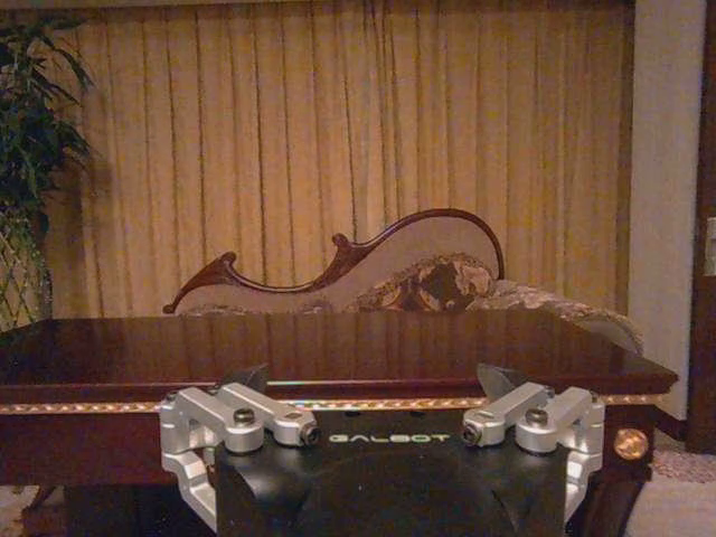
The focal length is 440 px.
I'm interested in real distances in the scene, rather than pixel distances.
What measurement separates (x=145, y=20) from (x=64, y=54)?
62.7cm

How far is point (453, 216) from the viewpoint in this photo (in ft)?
7.099

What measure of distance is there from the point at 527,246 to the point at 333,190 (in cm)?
125.5

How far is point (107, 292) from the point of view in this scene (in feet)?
9.029

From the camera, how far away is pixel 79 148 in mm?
2276

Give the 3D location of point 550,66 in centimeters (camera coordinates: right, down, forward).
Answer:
(119.3, -123.8, 261.5)

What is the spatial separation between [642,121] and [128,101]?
287.0cm

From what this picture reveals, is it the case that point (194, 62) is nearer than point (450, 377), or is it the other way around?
point (450, 377)

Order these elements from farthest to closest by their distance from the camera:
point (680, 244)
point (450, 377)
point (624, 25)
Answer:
point (624, 25) → point (680, 244) → point (450, 377)

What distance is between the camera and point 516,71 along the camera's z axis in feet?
8.594

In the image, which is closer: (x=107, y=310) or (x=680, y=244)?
(x=680, y=244)

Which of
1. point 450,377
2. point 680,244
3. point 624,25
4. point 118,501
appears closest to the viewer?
point 450,377

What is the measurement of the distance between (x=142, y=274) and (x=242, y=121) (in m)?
1.147

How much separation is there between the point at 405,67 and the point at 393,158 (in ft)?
1.793

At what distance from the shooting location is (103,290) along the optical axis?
9.026ft

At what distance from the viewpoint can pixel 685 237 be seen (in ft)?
6.226

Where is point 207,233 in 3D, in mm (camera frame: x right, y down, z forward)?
(-907, -240, 2726)

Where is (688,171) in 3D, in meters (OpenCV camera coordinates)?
(1.448, -0.432, 1.870)

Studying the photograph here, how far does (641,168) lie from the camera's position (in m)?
2.185

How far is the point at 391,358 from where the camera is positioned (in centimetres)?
67.4

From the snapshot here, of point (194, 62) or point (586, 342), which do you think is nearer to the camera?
point (586, 342)

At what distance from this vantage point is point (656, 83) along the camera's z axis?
205.9 cm

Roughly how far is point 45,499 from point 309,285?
1.305 m
